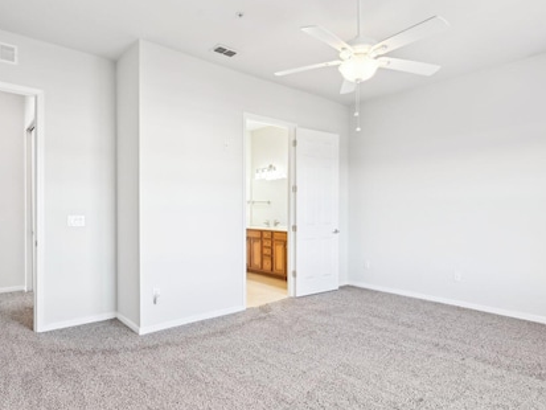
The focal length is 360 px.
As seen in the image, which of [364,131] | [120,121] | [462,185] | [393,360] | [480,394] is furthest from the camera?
[364,131]

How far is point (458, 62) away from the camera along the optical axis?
14.1 feet

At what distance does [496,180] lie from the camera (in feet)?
14.5

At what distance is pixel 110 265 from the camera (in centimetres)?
403

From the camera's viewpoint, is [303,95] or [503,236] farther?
[303,95]

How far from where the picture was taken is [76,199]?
3.81 m

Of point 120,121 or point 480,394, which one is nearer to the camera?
point 480,394

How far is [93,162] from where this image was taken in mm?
3939

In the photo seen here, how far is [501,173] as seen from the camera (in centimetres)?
436

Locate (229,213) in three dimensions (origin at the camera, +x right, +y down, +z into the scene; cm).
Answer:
(-53, 11, 434)

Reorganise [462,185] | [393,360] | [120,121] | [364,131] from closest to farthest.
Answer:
1. [393,360]
2. [120,121]
3. [462,185]
4. [364,131]

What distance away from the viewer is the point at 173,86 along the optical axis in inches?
152

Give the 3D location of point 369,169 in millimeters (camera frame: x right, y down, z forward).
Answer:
(1492, -533, 5706)

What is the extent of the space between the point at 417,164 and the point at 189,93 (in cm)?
321

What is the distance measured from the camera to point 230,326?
3836mm

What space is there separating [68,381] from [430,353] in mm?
2896

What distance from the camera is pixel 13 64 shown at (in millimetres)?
3472

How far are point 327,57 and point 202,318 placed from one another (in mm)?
3176

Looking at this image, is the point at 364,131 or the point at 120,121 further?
the point at 364,131

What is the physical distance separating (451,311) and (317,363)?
234 centimetres

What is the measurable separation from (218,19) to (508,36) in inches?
110

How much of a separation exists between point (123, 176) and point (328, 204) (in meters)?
2.99

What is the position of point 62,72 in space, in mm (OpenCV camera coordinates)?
(-2163, -1359, 3749)
